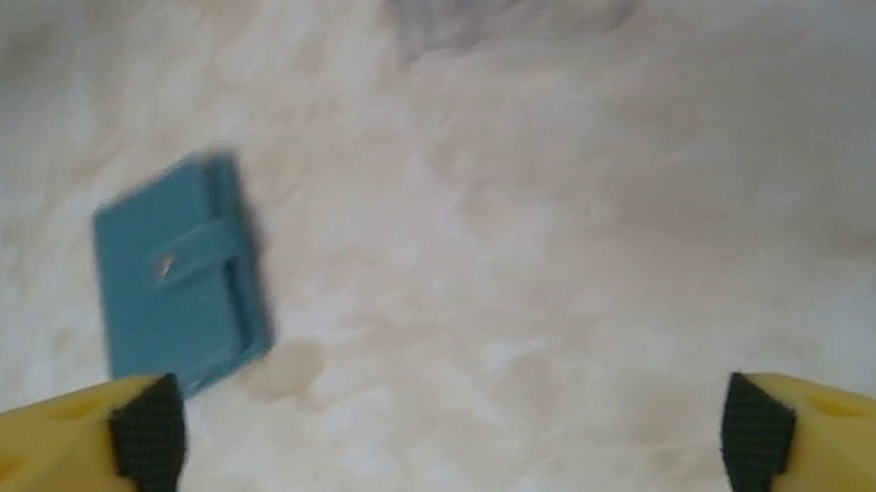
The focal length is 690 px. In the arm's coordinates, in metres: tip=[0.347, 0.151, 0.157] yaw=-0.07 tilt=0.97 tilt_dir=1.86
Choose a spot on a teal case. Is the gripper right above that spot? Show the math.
Teal case: at (181, 275)
Going straight down, the gripper lands at: (672, 436)
Offset right in the picture: about -0.198 m
Offset up in the picture: about 0.070 m
Picture right, in the arm's axes = (cos(yaw), sin(yaw)) = (cos(-0.07), sin(-0.07)) = (0.998, -0.070)
Picture up, in the arm's axes = (-sin(yaw), cos(yaw)) = (0.070, 0.998)
Move = offset right * picture right + offset up * picture up = -0.198 * (0.998, -0.070) + 0.070 * (0.070, 0.998) = (-0.193, 0.084) m
Goal = tip + move = (0.347, 0.151) + (-0.193, 0.084) = (0.154, 0.235) m
Distance to move = sqrt((-0.193)^2 + 0.084^2) = 0.210 m
Lined up (within 0.02 m)? 0.210 >= 0.02, so no
